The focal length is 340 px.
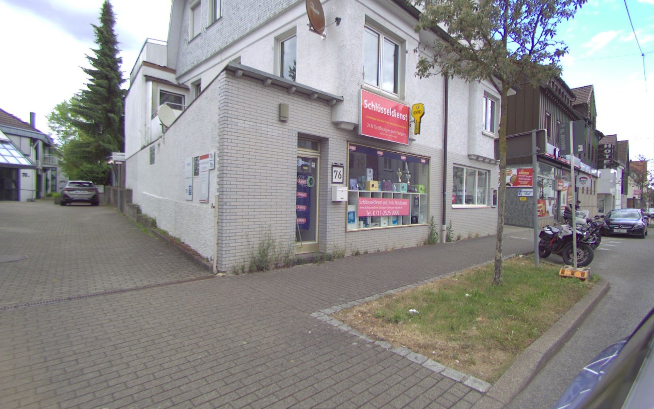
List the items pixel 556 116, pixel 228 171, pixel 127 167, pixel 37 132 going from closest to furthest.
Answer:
pixel 228 171
pixel 127 167
pixel 556 116
pixel 37 132

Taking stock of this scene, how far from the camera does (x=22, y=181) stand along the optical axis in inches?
1072

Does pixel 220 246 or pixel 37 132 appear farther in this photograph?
pixel 37 132

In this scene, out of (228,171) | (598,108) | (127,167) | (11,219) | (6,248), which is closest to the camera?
(228,171)

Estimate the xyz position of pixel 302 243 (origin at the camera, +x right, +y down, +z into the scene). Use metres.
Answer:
(-0.44, 0.88, 7.30)

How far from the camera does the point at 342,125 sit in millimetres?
7623

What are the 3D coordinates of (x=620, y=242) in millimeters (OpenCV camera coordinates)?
(12151, 1653, 13817)

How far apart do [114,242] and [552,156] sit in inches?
901

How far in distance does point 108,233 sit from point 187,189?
424 centimetres

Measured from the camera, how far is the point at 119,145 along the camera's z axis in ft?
69.5

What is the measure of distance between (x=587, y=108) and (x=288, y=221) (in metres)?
33.7

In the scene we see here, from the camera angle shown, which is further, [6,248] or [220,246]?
[6,248]

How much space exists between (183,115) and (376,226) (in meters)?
5.33

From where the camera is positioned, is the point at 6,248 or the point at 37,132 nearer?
the point at 6,248

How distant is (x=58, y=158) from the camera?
1444 inches

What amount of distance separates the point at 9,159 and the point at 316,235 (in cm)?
2682

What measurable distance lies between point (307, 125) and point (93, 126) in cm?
1935

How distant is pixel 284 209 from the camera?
6669 mm

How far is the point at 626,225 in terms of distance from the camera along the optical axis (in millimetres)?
17116

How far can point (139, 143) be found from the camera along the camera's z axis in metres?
13.2

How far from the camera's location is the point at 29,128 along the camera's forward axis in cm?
2788

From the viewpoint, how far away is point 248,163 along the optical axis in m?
6.02

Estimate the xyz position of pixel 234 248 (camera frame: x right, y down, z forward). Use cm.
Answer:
(-154, 80, 588)
